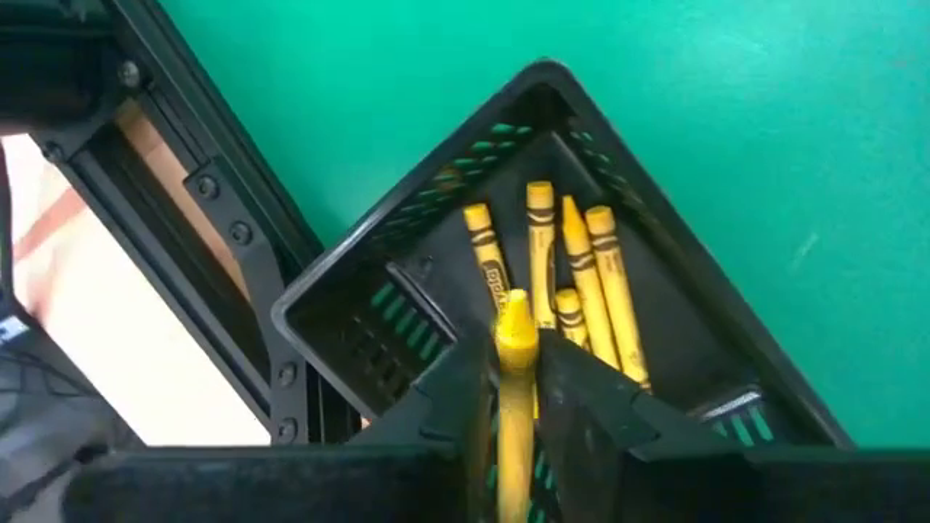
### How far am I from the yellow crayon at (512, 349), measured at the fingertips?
20 millimeters.

